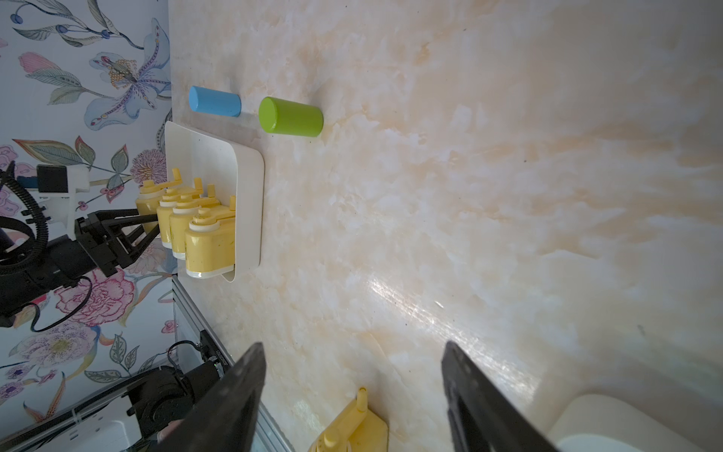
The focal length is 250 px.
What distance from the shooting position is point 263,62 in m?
0.31

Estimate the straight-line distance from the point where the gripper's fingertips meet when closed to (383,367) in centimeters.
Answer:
18.5

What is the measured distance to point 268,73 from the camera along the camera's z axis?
309mm

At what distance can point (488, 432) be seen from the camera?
6.8cm

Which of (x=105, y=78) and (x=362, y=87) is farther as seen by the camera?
(x=105, y=78)

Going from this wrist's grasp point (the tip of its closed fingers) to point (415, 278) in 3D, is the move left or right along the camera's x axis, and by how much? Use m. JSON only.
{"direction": "right", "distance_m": 0.053}

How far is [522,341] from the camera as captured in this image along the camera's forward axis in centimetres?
17.2

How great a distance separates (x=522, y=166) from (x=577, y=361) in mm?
116

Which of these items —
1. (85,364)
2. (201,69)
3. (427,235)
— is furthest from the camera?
(85,364)

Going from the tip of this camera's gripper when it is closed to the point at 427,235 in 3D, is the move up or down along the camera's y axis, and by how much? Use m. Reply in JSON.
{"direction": "up", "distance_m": 0.037}

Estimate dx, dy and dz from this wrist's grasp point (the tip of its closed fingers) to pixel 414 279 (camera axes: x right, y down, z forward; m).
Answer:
(0.052, -0.001, 0.123)

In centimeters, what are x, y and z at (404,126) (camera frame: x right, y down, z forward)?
(4.2, -6.9, 20.6)

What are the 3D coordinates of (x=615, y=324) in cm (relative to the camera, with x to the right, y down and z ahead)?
(14.7, 5.6, 14.1)

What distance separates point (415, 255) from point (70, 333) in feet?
2.71

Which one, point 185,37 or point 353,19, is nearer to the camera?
point 353,19

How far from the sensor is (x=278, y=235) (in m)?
0.34

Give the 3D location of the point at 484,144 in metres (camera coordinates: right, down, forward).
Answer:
(0.089, -0.046, 0.171)

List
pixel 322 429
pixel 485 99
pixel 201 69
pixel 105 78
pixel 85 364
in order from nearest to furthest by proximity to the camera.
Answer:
1. pixel 485 99
2. pixel 322 429
3. pixel 201 69
4. pixel 105 78
5. pixel 85 364

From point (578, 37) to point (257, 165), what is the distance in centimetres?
31.6

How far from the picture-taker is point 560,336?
0.16m

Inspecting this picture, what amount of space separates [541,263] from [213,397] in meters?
0.18

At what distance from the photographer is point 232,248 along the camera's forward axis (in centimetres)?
34.2

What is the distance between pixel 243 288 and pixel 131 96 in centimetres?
44.3

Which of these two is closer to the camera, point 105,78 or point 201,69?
point 201,69

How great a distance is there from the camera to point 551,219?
0.502 feet

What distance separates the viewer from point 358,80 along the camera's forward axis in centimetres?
22.9

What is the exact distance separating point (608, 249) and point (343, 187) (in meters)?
0.20
